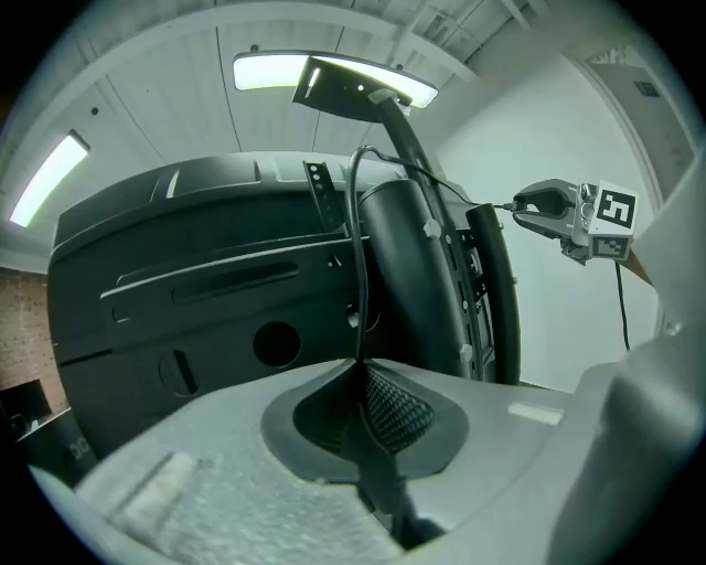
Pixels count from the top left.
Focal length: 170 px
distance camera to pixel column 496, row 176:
0.914 metres
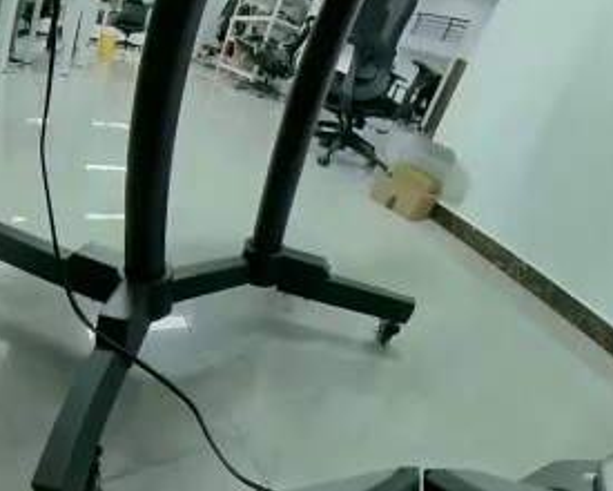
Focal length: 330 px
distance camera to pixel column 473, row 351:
0.680 metres
